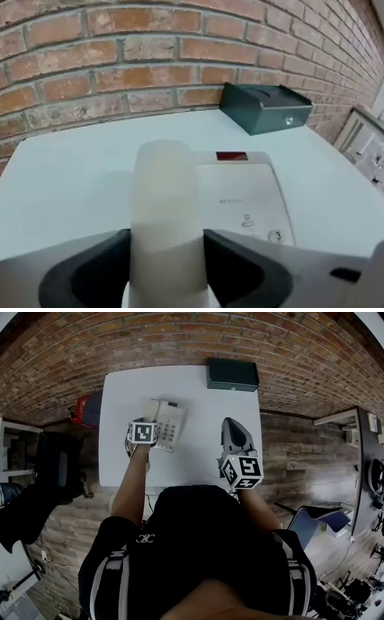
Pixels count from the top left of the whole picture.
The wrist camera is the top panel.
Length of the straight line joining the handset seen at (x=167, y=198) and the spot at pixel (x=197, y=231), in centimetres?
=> I get 3.2 centimetres.
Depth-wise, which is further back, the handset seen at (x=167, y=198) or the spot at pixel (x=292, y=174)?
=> It's the spot at pixel (x=292, y=174).
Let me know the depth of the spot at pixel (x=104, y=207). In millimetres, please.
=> About 192 millimetres.
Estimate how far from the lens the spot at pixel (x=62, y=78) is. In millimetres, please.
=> Approximately 236 millimetres.
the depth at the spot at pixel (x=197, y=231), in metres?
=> 0.105 metres, roughly.
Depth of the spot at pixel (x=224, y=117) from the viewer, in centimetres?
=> It's 41.8 centimetres away.
